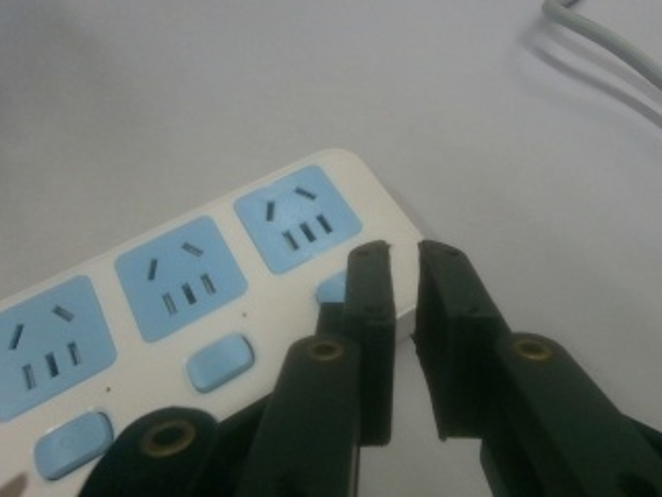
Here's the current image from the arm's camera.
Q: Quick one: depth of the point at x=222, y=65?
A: 0.238 m
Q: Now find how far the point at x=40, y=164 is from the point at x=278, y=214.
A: 0.131 m
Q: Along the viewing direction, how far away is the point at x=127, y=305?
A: 0.143 m
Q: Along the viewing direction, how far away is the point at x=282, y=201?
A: 0.158 m
